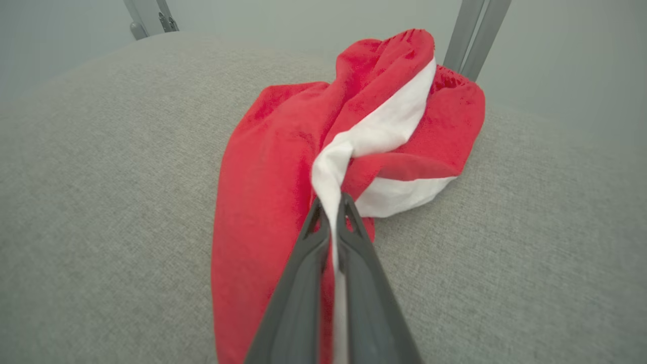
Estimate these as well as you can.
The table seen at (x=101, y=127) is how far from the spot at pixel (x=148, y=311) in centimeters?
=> 20.6
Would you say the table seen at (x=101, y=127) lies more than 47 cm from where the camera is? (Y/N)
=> N
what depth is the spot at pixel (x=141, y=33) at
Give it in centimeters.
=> 86.3
